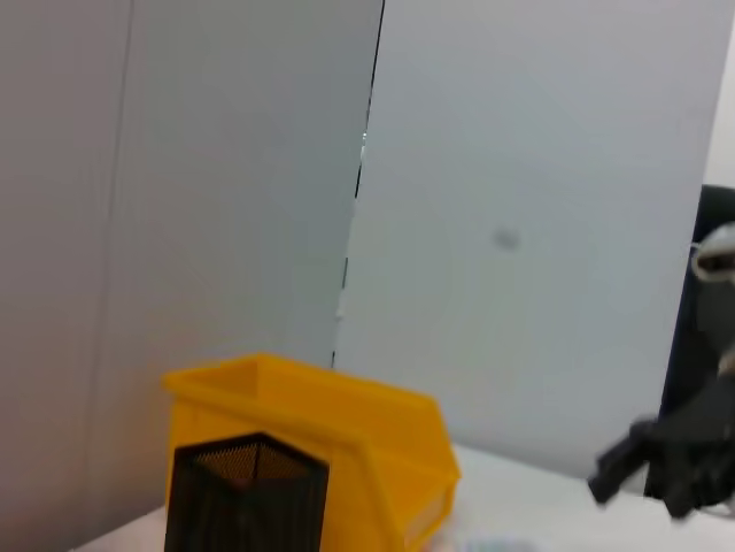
1. From the camera, how far is the surface at (546, 344)? Answer in a sentence.
The surface at (546, 344) sits about 835 millimetres away.
2. Estimate, in the real 3D scene, the distance from the surface at (268, 50) to the trash can at (311, 426). Tell me briefly.
371 millimetres
3. what depth is the trash can at (311, 426) at
Tell me briefly.
Close to 496 millimetres.
4. Based on this photo, what's the distance between the surface at (720, 148) and the surface at (45, 212)? Tell me briefly.
About 2178 millimetres, straight-line.
5. which one is more distant the surface at (202, 246) or the surface at (86, 140)
Answer in a sentence.
The surface at (202, 246) is the more distant one.
6. Please report the distance between the lens and the surface at (268, 50). Tell me briefly.
Somewhere near 670 millimetres.
7. depth of the surface at (45, 212)
Tell me briefly.
Approximately 479 millimetres.
8. Is the surface at (720, 148) farther from the camera than the surface at (200, 104), or is it the other way around? Tell me briefly.
Looks like the surface at (720, 148).
